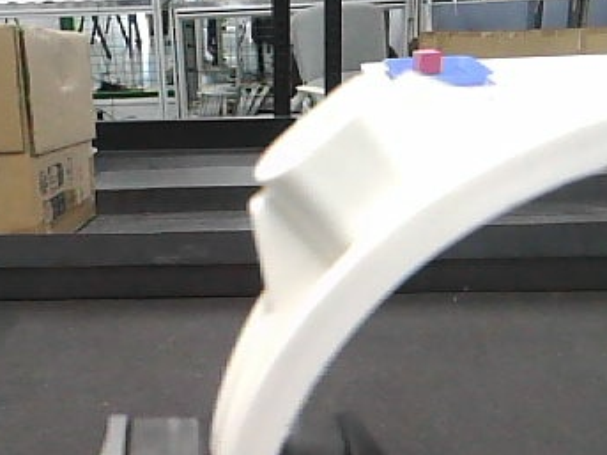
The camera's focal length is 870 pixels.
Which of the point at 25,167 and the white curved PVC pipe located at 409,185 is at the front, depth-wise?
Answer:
The white curved PVC pipe located at 409,185
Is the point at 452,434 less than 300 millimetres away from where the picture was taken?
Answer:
No
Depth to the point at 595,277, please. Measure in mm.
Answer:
919 millimetres
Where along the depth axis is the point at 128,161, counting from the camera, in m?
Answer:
1.613 metres
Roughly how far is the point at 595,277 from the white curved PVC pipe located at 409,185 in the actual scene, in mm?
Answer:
886 millimetres
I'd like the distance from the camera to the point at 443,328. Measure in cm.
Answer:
84.8 centimetres
